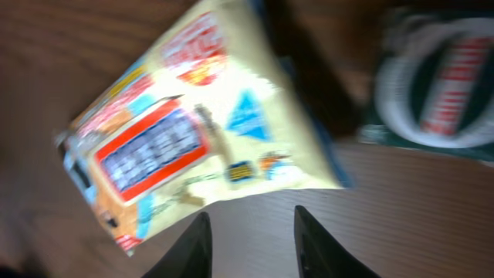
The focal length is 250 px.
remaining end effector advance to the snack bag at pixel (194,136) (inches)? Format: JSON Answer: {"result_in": 2.7}
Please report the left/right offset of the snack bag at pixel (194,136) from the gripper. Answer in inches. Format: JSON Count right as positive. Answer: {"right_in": -1.2}
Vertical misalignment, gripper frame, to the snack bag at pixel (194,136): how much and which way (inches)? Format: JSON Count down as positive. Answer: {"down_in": -0.3}
